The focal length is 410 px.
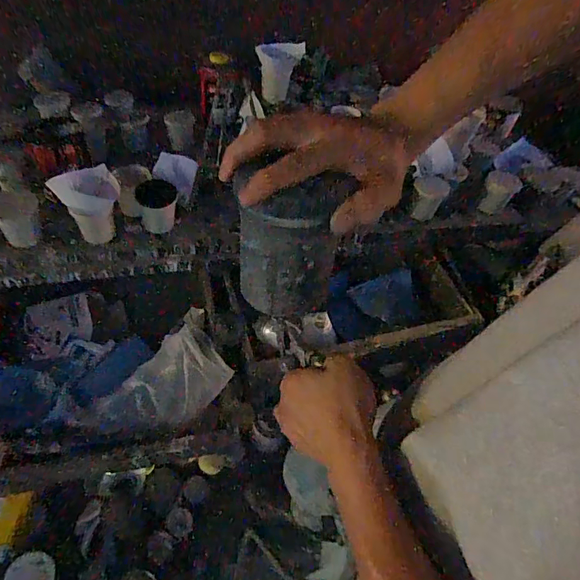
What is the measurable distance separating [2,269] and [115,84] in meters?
0.451

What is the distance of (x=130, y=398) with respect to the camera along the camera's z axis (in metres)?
0.671

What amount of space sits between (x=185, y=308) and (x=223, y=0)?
600 millimetres

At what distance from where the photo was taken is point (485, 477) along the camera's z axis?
0.258 meters

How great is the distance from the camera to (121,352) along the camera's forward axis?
0.772 metres

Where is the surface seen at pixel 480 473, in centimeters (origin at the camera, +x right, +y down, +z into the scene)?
(11.4, 11.1, 26.2)

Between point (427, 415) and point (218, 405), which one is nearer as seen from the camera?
point (427, 415)

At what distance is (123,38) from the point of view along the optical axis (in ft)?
2.522

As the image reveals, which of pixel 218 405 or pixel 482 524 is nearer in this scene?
pixel 482 524

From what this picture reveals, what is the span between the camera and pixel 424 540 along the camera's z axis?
0.290 m

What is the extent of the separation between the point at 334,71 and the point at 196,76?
0.360m

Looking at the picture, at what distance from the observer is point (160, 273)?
2.572 feet

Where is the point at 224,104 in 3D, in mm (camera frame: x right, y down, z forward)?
(-165, -455, 1009)

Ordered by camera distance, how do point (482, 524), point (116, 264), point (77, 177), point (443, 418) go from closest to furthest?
1. point (482, 524)
2. point (443, 418)
3. point (77, 177)
4. point (116, 264)

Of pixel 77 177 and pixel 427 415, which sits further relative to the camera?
pixel 77 177

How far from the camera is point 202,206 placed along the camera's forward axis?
2.596 feet

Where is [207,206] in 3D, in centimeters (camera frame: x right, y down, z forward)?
(-16.5, -16.4, 79.7)

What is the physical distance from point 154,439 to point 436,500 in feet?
1.651

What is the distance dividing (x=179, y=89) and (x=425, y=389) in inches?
33.48

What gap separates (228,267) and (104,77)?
0.472m

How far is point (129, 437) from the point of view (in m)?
0.655

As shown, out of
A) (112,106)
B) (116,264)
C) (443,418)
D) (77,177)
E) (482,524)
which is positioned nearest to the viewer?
(482,524)

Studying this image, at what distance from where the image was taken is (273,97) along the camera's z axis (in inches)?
41.76
